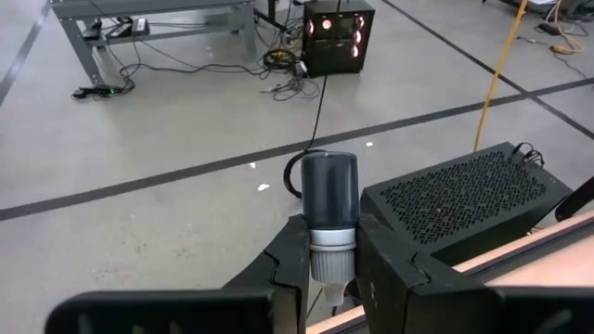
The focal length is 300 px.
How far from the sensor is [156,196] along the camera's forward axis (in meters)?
1.55

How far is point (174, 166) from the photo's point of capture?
1.71 m

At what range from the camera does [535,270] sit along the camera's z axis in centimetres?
41.0

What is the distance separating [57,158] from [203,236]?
1101mm

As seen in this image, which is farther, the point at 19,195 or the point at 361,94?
the point at 361,94

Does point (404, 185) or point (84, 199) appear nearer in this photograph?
point (404, 185)

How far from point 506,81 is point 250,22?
7.212 ft

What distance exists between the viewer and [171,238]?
1384 millimetres

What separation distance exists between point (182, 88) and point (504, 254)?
2.31 meters

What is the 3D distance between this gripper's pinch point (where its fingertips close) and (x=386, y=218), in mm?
722

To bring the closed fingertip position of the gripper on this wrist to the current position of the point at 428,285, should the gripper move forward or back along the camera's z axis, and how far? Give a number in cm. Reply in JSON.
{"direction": "back", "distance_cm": 5.2}

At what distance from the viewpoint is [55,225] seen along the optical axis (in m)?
1.41

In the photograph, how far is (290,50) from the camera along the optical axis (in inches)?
99.90

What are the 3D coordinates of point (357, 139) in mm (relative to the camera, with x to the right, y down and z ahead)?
(367, -194, 1899)

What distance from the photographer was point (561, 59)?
2.78 meters

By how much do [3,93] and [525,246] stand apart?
10.165 feet

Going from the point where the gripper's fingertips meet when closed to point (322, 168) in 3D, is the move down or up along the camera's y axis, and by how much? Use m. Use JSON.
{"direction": "up", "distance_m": 0.020}

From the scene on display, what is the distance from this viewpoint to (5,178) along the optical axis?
5.324ft

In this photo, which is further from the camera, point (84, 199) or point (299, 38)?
point (299, 38)

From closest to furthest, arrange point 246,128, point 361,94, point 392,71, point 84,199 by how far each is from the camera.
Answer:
point 84,199
point 246,128
point 361,94
point 392,71

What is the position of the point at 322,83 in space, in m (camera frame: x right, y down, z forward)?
(0.180, -0.678, 2.357)

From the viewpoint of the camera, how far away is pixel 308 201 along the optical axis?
0.324 ft

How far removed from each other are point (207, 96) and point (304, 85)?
2.417 ft

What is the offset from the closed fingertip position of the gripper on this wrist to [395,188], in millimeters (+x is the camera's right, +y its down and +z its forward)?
(264, 34, 748)

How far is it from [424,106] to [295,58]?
1.09m

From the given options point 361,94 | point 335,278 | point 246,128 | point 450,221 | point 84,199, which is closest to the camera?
point 335,278

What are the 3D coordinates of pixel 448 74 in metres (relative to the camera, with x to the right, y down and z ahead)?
(1.252, -0.804, 2.506)
